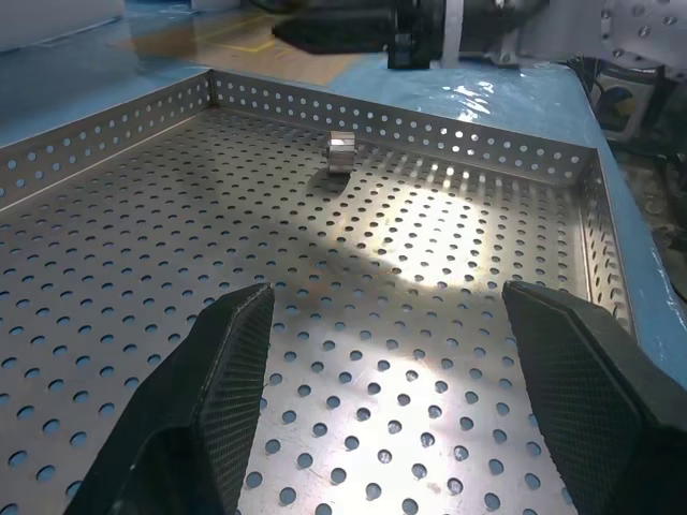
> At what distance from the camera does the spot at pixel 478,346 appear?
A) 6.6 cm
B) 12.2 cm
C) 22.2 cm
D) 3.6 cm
C)
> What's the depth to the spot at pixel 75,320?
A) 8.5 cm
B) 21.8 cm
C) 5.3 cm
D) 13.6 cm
B)
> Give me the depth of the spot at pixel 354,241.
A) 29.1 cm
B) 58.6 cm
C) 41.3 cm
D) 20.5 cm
A)
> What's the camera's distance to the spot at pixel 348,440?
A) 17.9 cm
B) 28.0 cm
A)
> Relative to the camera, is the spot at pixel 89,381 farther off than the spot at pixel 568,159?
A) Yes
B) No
B)
